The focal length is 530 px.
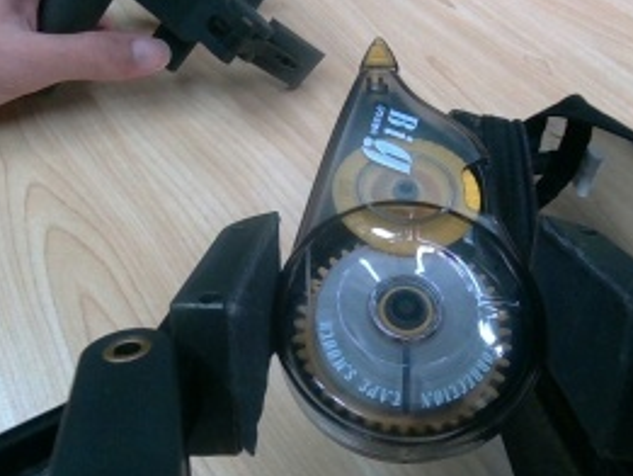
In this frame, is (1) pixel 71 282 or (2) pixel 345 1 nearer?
(1) pixel 71 282

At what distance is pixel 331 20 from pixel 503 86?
4.57 inches

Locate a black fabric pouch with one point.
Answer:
(619, 197)

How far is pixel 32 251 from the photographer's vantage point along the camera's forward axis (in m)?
0.224

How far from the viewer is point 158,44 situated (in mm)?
249

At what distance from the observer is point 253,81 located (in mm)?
294

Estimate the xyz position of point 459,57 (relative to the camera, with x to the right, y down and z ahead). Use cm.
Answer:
(8.8, -11.0, 31.4)

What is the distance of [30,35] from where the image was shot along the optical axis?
235 millimetres

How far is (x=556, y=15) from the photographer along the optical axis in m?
0.348

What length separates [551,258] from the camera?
0.088 metres

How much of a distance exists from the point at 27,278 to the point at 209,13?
0.431 ft

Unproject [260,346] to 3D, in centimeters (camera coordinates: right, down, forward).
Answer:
(-0.9, 1.7, 8.4)

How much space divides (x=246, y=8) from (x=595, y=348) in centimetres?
21.1

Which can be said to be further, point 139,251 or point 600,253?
point 139,251

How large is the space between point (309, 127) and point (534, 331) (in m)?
0.206

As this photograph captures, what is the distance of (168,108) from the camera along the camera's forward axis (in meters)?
0.279

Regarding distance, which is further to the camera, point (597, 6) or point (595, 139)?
point (597, 6)

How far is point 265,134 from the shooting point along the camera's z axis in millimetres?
269
